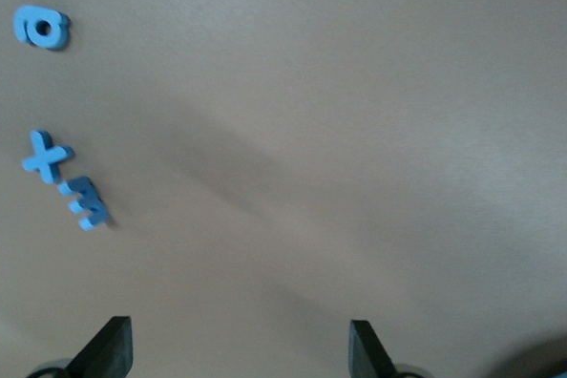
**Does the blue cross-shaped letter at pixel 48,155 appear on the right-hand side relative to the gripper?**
No.

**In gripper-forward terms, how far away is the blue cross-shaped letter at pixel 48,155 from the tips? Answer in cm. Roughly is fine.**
11

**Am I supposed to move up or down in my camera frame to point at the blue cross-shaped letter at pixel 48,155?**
up

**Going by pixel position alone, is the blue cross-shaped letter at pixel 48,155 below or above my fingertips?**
Above.

